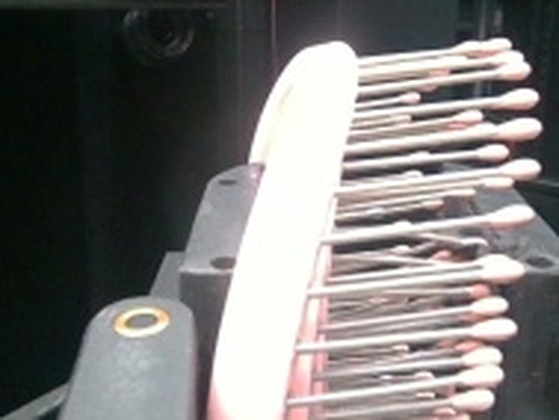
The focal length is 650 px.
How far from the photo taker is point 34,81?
1.180m

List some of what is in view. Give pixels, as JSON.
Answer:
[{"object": "hairbrush", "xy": [323, 309]}]

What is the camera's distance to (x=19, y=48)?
1144 millimetres

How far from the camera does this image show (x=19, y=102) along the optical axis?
117.2cm

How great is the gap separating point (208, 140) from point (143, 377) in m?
1.448

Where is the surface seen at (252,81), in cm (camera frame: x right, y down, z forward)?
(-5.7, -28.2, 139.2)

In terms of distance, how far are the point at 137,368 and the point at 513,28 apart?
75.94 inches

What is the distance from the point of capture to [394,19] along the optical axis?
1454mm

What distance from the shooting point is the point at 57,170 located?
1.263 metres

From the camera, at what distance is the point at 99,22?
1.239 meters

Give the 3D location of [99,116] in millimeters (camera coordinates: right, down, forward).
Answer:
(-361, -189, 1294)

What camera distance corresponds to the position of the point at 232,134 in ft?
4.652

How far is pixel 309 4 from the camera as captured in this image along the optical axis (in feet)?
4.571

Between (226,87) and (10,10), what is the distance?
485 mm

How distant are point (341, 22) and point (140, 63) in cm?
50.9
